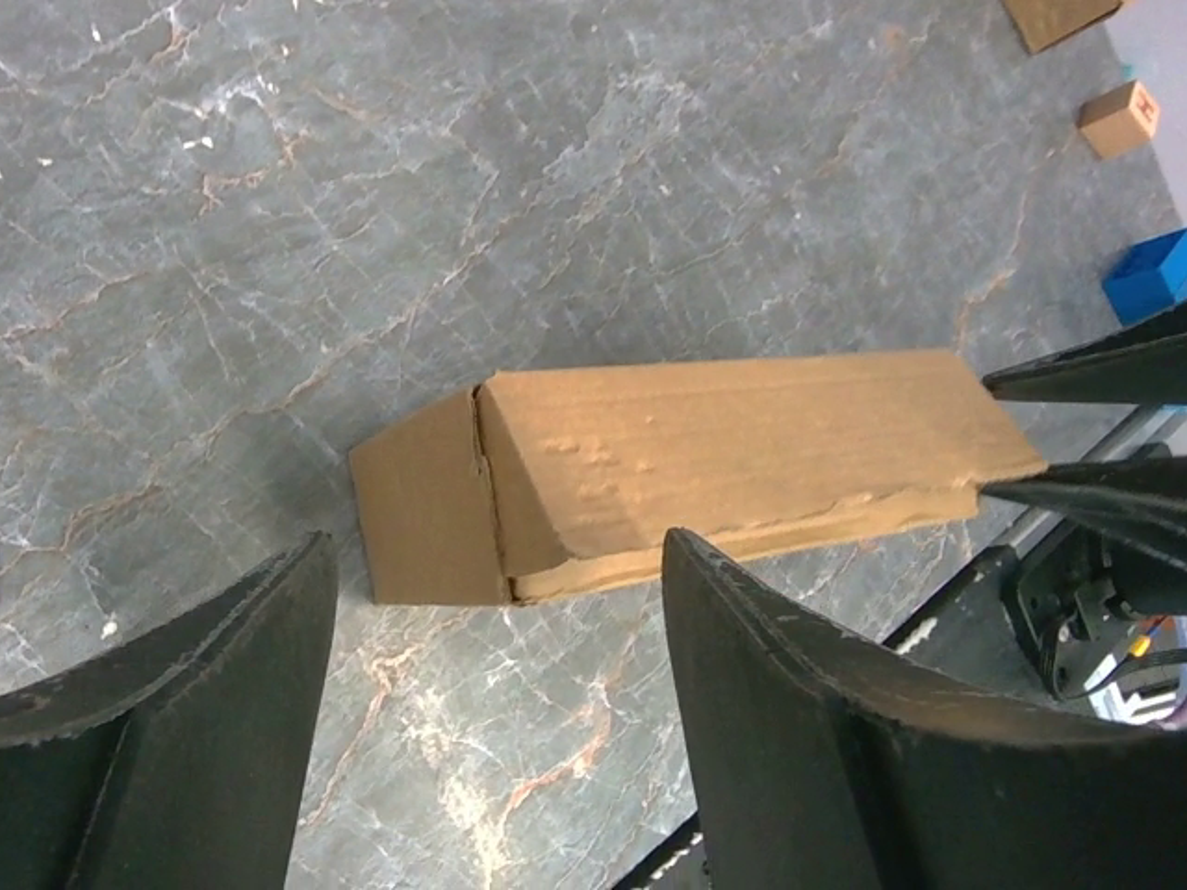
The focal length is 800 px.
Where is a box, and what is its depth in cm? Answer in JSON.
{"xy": [1119, 115], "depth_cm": 50.6}
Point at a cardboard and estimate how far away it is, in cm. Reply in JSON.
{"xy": [529, 483], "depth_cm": 16.4}
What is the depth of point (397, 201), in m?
0.28
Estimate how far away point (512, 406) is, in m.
0.17
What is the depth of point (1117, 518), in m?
0.25
